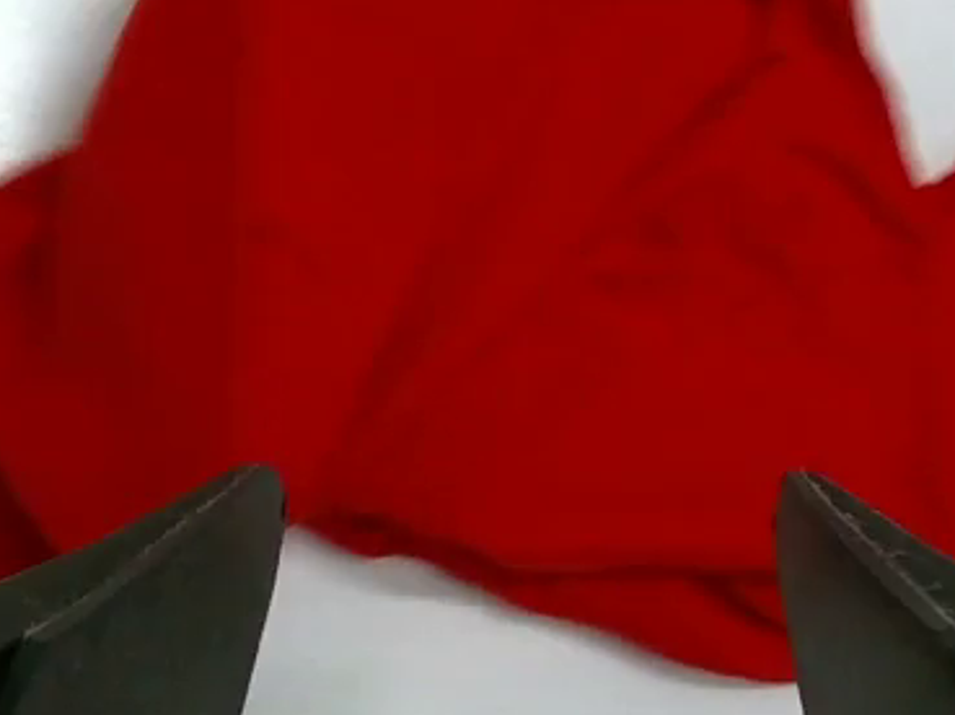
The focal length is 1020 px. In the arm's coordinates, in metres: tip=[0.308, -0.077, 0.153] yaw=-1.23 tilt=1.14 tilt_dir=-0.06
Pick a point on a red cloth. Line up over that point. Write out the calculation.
Red cloth: pixel (485, 200)
Spot straight below the gripper: (191, 488)
Offset right in the image: about 0.066 m
Offset up in the image: about 0.078 m
Image right, in the arm's axes = (cos(yaw), sin(yaw)) = (cos(-1.23), sin(-1.23)) = (0.334, -0.942)
Image up, in the arm's axes = (-sin(yaw), cos(yaw)) = (0.942, 0.334)
Move = offset right * image right + offset up * image up = 0.066 * (0.334, -0.942) + 0.078 * (0.942, 0.334) = (0.096, -0.036) m
Goal = tip + move = (0.308, -0.077) + (0.096, -0.036) = (0.404, -0.113) m
Length of the move = sqrt(0.096^2 + (-0.036)^2) = 0.103 m
Lined up before the move (within 0.02 m)? 0.103 >= 0.02, so no
